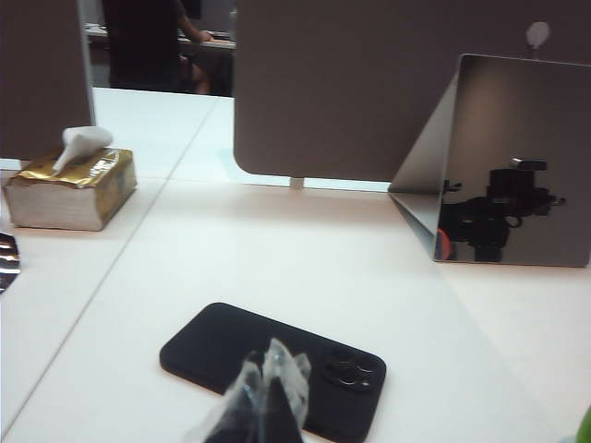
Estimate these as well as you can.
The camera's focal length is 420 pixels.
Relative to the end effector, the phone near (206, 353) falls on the left.
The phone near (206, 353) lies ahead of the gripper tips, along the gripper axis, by 16.6 cm.
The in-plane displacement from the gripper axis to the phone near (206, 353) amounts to 6.6 cm left and 16.3 cm down.
